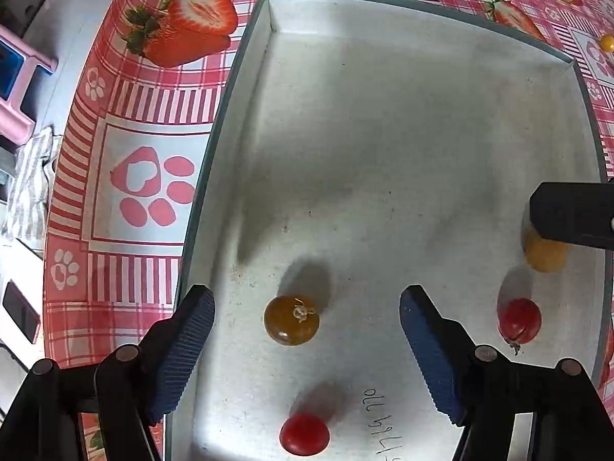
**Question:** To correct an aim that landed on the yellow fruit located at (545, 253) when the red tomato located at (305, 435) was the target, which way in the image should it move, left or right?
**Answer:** left

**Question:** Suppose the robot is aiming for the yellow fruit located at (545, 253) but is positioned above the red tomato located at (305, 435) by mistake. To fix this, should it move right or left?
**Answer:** right

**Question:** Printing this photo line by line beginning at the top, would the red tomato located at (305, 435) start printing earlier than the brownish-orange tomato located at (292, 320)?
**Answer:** no

